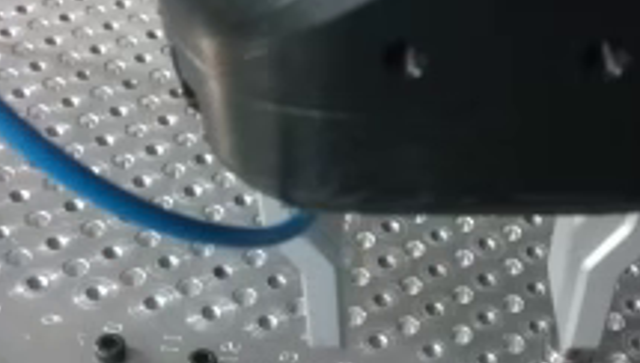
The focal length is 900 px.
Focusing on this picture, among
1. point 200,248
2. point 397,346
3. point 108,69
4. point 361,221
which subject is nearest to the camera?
point 397,346

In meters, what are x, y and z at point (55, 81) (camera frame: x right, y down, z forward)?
(-0.115, -0.043, 0.410)

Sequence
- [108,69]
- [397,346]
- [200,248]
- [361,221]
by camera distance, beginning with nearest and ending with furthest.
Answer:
1. [397,346]
2. [200,248]
3. [361,221]
4. [108,69]

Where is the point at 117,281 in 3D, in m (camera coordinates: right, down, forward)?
(-0.072, 0.036, 0.328)

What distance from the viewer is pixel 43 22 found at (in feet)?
1.448

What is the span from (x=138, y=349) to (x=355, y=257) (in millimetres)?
92

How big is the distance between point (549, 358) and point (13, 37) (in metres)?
0.277

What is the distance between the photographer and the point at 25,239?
1.106 feet

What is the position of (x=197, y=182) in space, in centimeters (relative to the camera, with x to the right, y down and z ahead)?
(-4.9, 0.1, 37.1)

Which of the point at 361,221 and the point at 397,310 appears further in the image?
the point at 361,221

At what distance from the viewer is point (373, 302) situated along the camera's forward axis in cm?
33.5

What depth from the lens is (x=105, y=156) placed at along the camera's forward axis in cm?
37.7

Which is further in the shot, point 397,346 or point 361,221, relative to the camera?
point 361,221

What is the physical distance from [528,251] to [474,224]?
0.025m

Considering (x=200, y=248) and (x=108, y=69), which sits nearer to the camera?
(x=200, y=248)

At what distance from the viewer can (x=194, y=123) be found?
39.9 cm

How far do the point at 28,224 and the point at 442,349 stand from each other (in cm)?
16.0

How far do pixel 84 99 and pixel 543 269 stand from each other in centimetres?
20.7

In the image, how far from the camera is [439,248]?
360mm

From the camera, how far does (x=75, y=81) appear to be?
409 mm

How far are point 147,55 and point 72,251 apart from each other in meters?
0.128

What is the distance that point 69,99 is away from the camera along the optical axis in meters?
0.402

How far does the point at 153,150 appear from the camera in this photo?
0.387 metres
